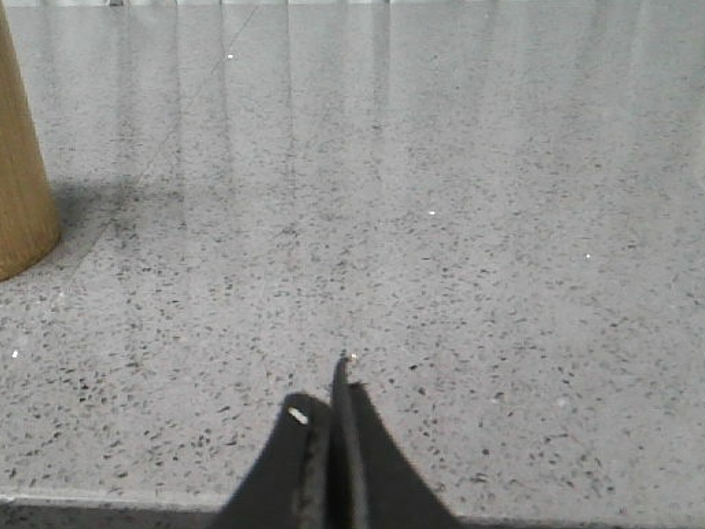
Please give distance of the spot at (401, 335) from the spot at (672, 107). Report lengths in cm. 29.1cm.
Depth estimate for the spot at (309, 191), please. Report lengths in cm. 33.5cm.
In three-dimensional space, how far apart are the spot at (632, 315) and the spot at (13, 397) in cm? 21.1cm.
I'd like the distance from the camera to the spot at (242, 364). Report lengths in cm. 22.3cm.
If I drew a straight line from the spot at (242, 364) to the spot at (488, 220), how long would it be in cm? 14.0cm.
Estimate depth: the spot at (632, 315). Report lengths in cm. 24.8cm.
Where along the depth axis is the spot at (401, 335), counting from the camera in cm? 23.7cm.
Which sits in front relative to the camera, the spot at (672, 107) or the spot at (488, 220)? The spot at (488, 220).
